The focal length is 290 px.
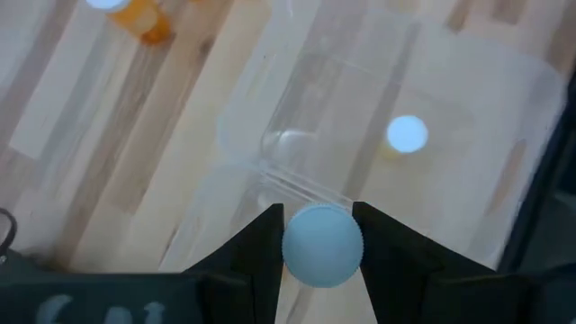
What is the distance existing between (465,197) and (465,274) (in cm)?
23.2

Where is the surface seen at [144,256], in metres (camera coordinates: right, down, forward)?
(-0.146, 0.091, 0.289)

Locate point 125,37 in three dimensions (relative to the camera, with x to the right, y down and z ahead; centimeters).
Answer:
(-18.2, -14.1, 31.8)

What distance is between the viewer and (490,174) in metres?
0.253

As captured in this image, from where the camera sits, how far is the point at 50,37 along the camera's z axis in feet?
1.086

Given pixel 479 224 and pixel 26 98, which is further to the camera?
pixel 26 98

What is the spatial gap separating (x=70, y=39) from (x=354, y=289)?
1.324ft

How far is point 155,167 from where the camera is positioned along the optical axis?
0.297 meters

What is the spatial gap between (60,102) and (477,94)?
42.9cm

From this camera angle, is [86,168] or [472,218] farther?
[86,168]

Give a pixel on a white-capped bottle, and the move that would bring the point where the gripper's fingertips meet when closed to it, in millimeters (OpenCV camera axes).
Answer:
[323, 245], offset (0, 6, -18)

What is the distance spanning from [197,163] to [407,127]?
197mm

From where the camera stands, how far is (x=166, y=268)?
0.284m

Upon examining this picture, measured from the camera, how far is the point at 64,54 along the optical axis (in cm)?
32.6

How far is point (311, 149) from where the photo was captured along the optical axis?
0.277 meters

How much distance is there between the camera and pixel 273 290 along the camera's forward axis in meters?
0.080

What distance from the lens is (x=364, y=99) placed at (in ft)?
0.903

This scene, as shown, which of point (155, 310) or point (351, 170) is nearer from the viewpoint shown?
point (155, 310)
